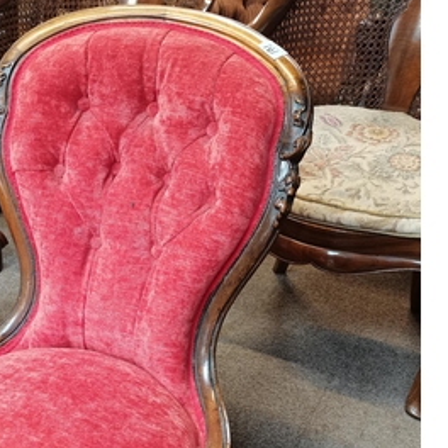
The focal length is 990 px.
<question>Quick one: depth of the mahogany chair frame at <207, 331>, in feet? No need to be exact. Write numbers in words.</question>
<answer>five feet</answer>
<question>Quick one: depth of the floral upholstered chair seat at <362, 170>, in feet? No need to be exact. Write numbers in words.</question>
<answer>six feet</answer>
<question>Quick one: depth of the button-tufted chair back at <136, 185>, in feet? No need to be exact. Write numbers in words.</question>
<answer>five feet</answer>
<question>Give the 3D distance separating the button-tufted chair back at <136, 185> and the floral upholstered chair seat at <362, 170>. Give it in feet. No need to be exact. Write numbers in words.</question>
<answer>two feet</answer>
